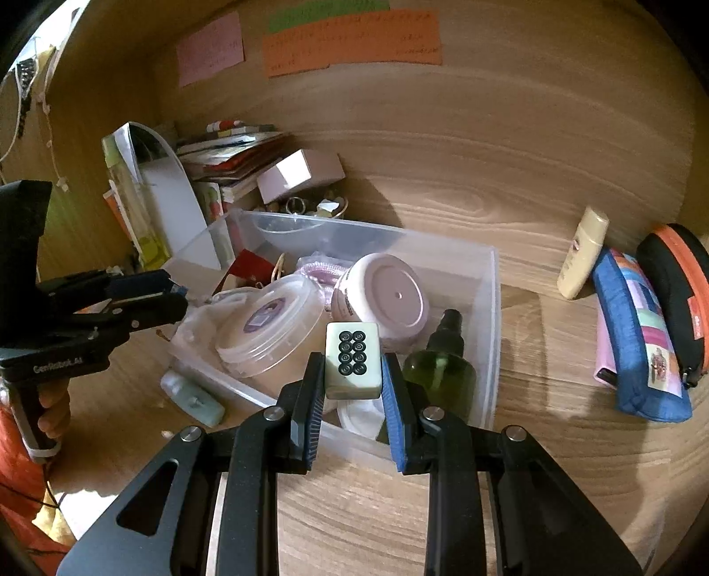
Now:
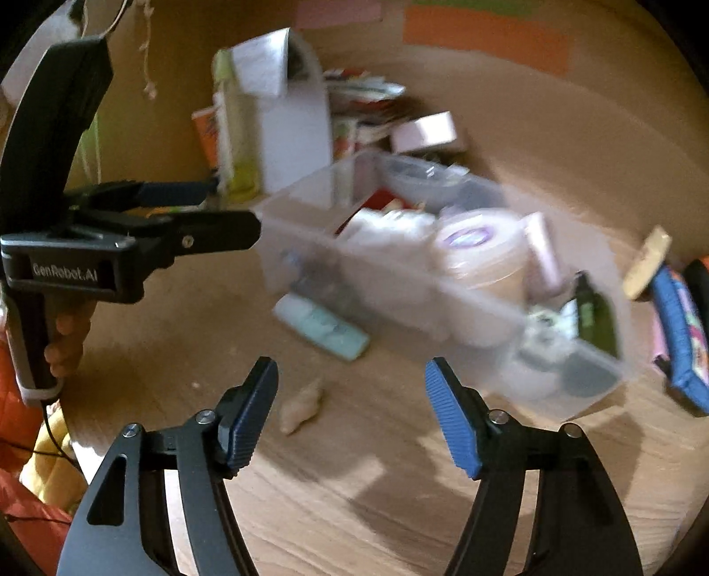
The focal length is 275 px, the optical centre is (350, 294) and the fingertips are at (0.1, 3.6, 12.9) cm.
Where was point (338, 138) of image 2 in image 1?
[210, 202]
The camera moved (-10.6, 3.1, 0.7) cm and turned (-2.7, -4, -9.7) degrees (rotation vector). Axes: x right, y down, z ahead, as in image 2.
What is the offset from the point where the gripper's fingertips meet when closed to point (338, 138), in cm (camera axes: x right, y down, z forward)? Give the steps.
Same point in image 1: (210, 202)
Lens distortion: too large to triangulate
Depth by eye: about 26.6 cm
Right of the camera: about -1.3 cm
Down from the camera: about -17.0 cm
Offset = (right, down, depth) - fingertips = (-1.3, -17.0, 26.6) - (0.1, 3.6, 12.9) = (-1.4, -20.6, 13.7) cm
Between the fingers? no
